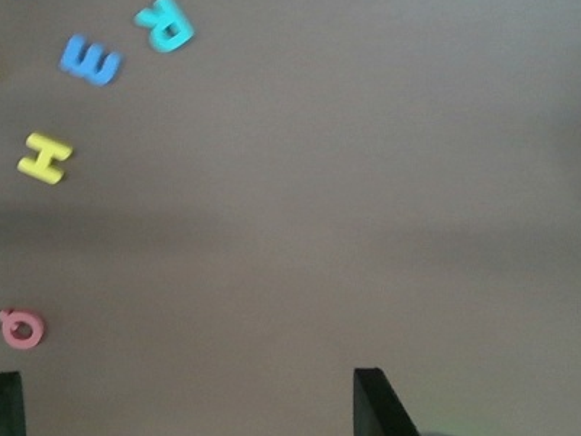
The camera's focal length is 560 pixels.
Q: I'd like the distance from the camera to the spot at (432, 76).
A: 400 mm
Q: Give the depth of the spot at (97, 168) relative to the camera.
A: 402 mm
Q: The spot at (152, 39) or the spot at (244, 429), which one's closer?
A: The spot at (152, 39)
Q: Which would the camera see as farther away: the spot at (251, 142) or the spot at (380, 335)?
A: The spot at (380, 335)
